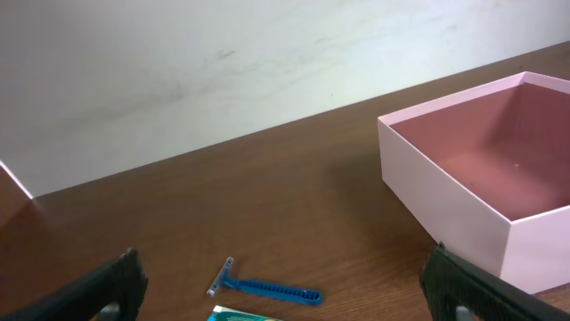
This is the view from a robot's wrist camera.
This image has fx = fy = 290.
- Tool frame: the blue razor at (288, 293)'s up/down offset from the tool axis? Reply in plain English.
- You need 16.2 cm down.
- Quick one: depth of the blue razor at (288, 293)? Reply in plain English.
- 27.5 cm, roughly.
